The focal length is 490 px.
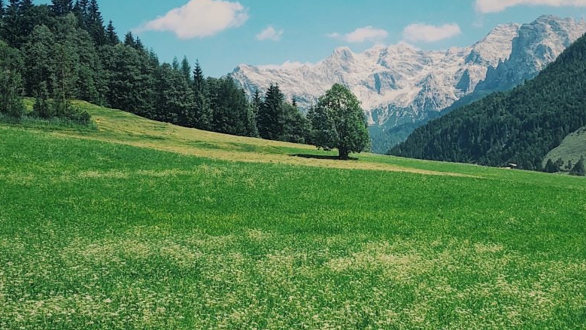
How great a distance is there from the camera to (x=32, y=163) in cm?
4235

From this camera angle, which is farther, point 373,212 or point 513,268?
point 373,212

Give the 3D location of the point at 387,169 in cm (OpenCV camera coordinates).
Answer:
(1301, 67, 6617)

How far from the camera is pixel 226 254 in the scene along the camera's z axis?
22540mm

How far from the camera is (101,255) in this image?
2141 centimetres

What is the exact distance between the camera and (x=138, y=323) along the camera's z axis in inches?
566

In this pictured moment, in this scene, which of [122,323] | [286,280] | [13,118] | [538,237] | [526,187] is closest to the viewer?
[122,323]

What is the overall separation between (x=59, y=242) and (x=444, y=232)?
20.2 metres

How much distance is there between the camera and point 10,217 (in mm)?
26938

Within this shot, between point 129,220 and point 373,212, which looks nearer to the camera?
point 129,220

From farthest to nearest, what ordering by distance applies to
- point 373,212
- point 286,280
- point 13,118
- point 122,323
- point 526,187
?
point 13,118 > point 526,187 > point 373,212 > point 286,280 > point 122,323

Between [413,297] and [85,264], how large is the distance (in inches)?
487

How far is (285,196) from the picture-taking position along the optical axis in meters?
39.1

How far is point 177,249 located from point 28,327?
31.0 feet

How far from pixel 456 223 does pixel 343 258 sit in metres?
12.7

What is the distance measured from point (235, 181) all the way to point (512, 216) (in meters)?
23.6

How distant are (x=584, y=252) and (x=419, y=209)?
13.2 metres

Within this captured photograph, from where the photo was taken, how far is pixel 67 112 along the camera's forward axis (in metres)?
84.1

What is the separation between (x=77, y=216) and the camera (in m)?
28.4

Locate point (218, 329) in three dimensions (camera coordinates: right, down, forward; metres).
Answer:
(-1.93, 4.43, 13.99)

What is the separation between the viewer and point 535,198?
4400cm

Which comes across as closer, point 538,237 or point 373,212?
point 538,237

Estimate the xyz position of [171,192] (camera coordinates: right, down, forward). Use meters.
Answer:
(-8.65, 1.95, 37.56)
